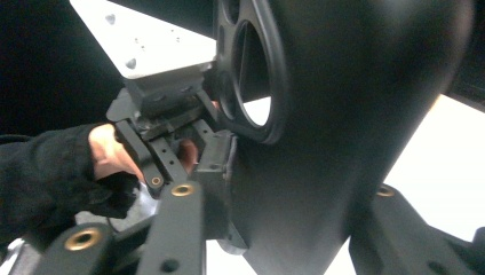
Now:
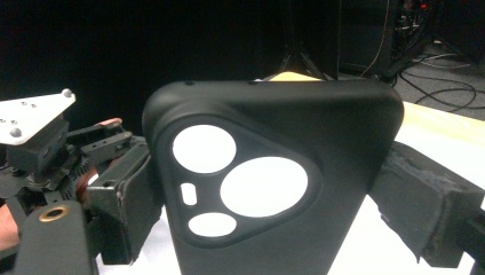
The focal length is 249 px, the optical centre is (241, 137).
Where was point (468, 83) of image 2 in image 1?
out of view
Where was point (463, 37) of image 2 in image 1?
out of view
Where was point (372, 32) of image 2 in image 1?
out of view
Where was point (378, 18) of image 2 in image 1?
out of view
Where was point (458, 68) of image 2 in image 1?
out of view
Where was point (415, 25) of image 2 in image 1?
out of view
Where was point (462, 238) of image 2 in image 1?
on the gripper
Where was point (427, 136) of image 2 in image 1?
out of view
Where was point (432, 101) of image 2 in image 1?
out of view
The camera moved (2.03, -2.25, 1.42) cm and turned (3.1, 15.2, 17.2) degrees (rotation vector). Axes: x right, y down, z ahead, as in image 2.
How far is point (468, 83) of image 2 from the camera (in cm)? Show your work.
Match in image 1: out of view, so can't triangulate
Depth by eye ~ 138.8 cm
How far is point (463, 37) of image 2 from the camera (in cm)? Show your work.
Match in image 1: out of view, so can't triangulate
Depth by eye ~ 141.3 cm
